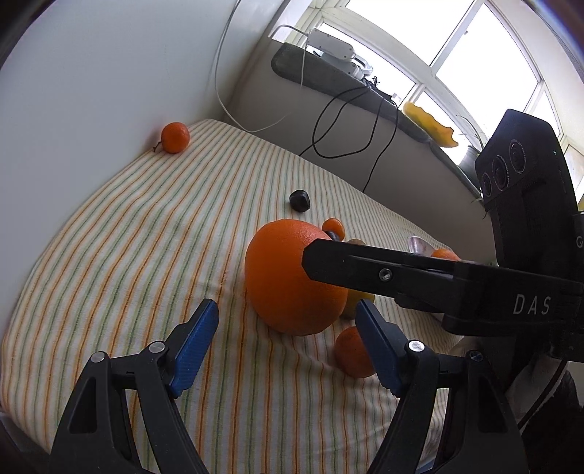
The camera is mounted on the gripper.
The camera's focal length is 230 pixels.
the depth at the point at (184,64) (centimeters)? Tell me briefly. The z-distance from the camera to the point at (184,64) is 17.0 cm.
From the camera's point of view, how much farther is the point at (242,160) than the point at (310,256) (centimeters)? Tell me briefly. The difference in camera distance, the point at (242,160) minus the point at (310,256), is 18.2 cm.
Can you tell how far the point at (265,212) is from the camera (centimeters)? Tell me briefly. The distance from the camera to the point at (265,212) is 22.8 cm.
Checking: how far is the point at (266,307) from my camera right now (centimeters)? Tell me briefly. From the lens, the point at (266,307) is about 12.1 cm away.
